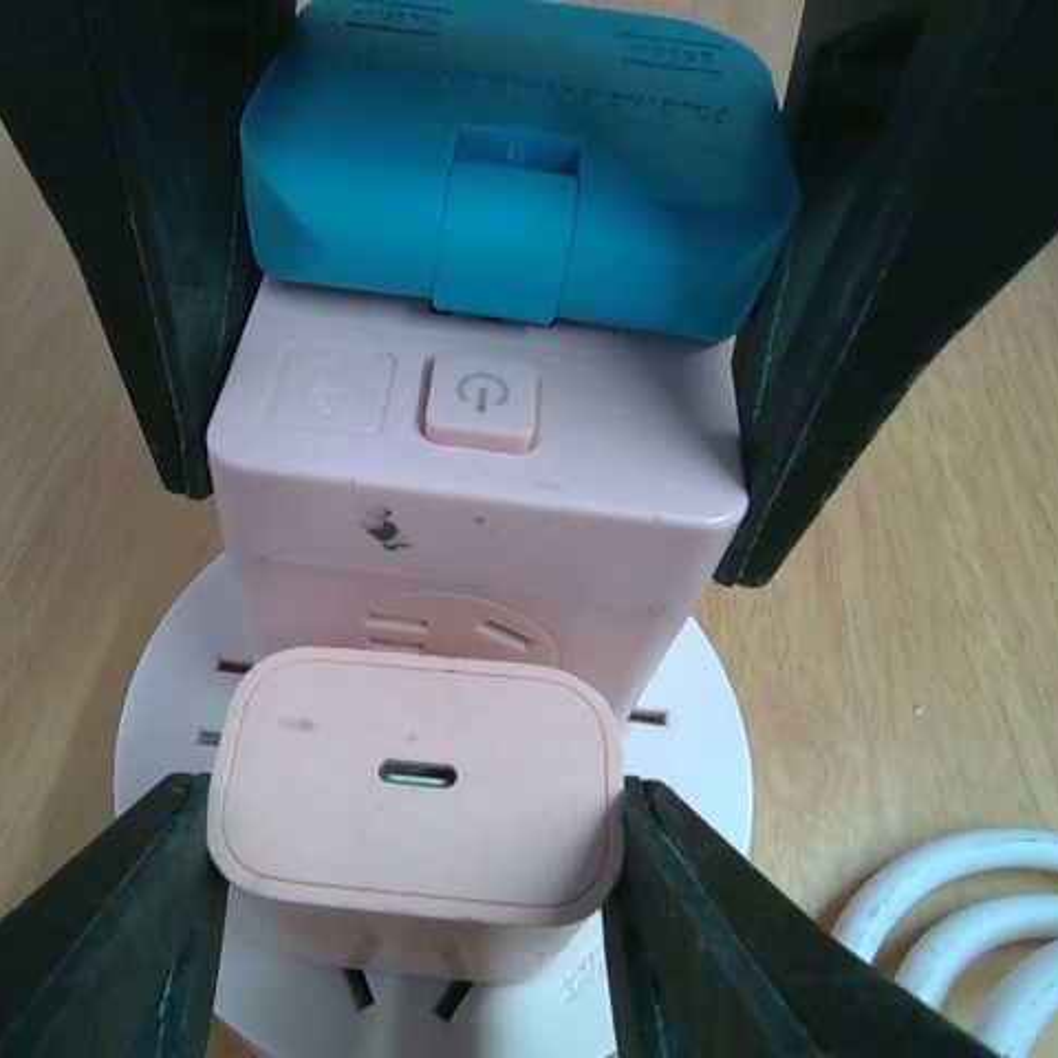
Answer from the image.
[request] How wide is the power button, for grasping purposes? Answer in millimeters. A rough figure will do.
[reply] 12 millimeters.
[request] In this picture, how far from the camera is the power button? Answer in millimeters. A rough figure will do.
[reply] 93 millimeters.
